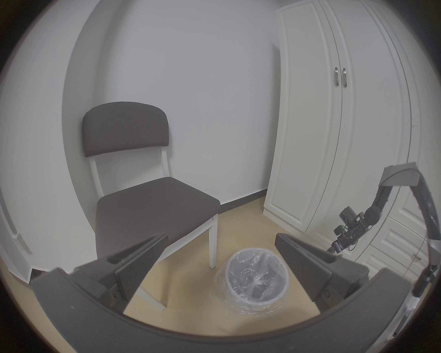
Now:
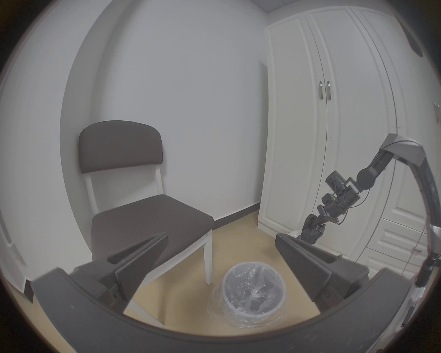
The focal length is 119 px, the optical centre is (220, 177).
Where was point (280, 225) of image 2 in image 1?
[286, 213]
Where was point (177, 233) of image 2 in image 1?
[182, 216]
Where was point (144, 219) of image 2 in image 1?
[149, 201]
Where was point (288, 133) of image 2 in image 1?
[301, 118]
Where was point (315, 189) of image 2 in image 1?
[324, 180]
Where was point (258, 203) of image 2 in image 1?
[264, 190]
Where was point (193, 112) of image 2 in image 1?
[201, 93]
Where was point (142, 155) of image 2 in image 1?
[147, 137]
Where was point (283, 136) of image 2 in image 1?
[295, 121]
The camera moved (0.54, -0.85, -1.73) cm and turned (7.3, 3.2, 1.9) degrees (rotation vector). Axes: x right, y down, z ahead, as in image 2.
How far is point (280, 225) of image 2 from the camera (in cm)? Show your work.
In image 1: (286, 213)
Lens distortion: too large to triangulate
Estimated depth ≈ 79.4 cm
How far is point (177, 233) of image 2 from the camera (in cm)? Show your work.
In image 1: (182, 216)
Lens distortion: too large to triangulate
Estimated depth ≈ 31.5 cm
